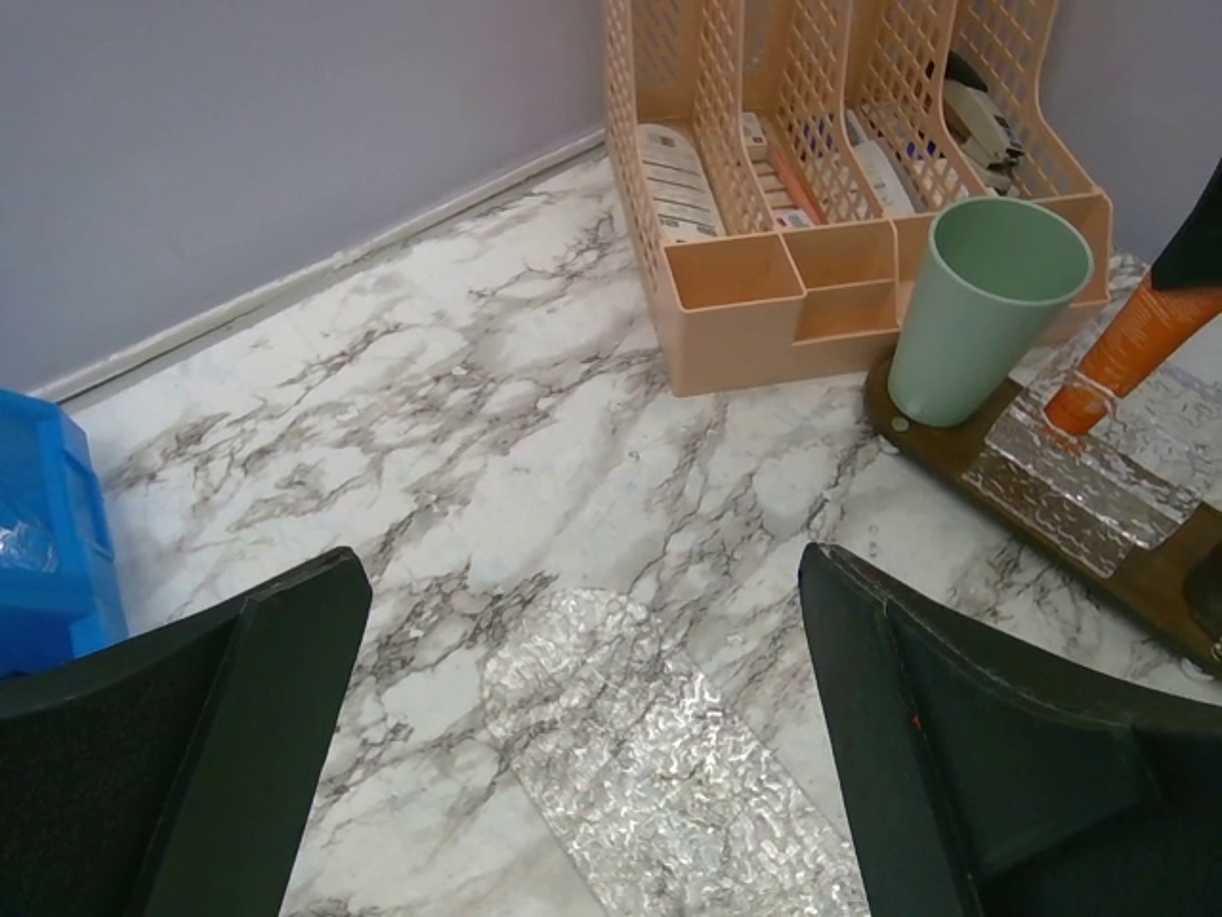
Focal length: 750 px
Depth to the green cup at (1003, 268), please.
45.5 cm

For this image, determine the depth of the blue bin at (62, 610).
38.8 cm

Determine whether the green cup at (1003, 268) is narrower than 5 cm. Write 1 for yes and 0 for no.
0

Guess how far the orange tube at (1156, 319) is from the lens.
38.2 cm

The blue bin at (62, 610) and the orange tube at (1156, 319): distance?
58.8 cm

